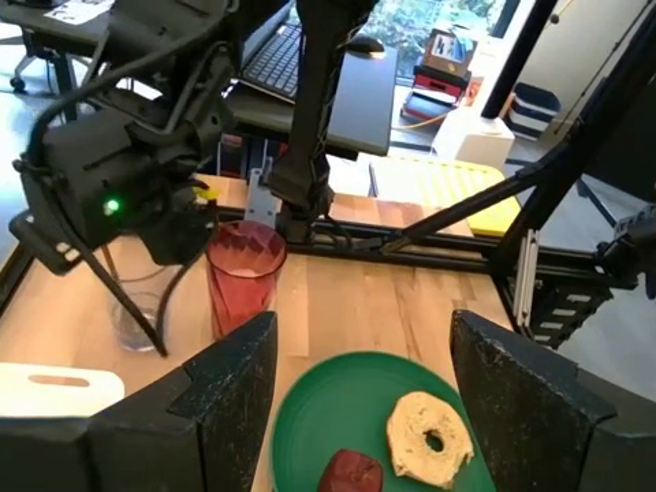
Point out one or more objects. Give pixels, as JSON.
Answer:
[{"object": "clear glass", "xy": [129, 331]}]

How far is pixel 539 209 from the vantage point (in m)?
0.696

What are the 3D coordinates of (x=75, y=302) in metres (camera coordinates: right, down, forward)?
(-0.326, 0.073, 0.561)

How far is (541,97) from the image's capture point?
11.265ft

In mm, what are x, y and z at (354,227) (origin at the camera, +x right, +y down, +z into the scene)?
(45, -32, 760)

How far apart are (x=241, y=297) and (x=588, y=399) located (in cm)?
44.5

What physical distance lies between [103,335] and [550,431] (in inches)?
22.51

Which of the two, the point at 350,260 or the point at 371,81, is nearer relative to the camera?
the point at 350,260

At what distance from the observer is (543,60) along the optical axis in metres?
3.316

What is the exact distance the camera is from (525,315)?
0.722m

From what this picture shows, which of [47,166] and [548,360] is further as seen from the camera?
[47,166]

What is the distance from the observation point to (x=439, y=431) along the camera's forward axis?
50.8 centimetres

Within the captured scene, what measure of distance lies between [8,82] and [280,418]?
8.885ft

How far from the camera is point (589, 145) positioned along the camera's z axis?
2.017 ft

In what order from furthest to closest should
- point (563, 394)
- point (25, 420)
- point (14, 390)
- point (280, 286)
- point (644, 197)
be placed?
point (644, 197)
point (280, 286)
point (14, 390)
point (563, 394)
point (25, 420)

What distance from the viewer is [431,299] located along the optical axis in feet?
2.323

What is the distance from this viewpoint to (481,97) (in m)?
2.708

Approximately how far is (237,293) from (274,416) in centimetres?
15.0
